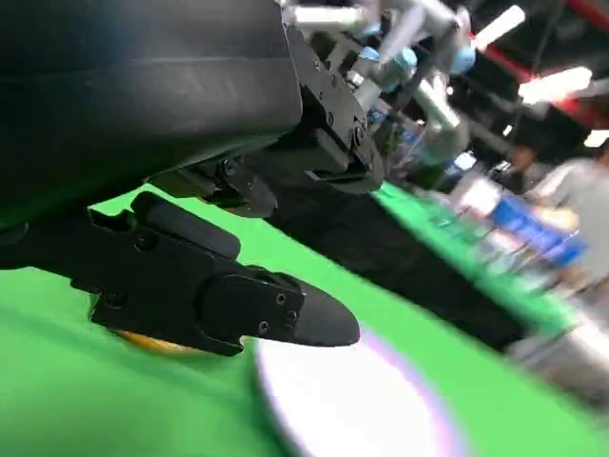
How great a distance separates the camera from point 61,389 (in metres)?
0.19

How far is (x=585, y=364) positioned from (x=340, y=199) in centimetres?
83.3

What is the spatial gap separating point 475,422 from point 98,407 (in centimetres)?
37.1

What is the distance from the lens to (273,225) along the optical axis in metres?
0.96

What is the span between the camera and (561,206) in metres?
1.42

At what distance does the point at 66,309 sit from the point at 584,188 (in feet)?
5.44

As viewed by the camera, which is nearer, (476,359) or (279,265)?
(279,265)

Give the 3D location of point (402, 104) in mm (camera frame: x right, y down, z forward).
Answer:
(206, -279, 828)

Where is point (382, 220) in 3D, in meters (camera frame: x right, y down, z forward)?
(0.176, -0.023, 0.913)

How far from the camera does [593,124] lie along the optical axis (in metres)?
5.02

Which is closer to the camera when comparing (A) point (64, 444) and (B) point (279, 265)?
(A) point (64, 444)

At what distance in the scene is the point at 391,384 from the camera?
14.14 inches

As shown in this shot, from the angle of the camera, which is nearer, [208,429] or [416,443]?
[208,429]

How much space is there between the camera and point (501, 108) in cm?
539.5

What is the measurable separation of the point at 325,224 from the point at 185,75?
0.88 m

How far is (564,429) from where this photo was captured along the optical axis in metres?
0.51

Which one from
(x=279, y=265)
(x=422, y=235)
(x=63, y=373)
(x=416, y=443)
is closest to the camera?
(x=63, y=373)

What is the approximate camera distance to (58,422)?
0.580 feet

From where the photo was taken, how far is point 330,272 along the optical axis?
0.54m

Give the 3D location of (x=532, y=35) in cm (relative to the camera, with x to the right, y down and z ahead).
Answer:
(283.9, -248.7, 472.1)

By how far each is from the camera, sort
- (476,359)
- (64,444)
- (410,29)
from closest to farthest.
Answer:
1. (64,444)
2. (476,359)
3. (410,29)

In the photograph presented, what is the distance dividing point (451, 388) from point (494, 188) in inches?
70.81

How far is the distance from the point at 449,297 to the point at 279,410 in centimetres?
81.3
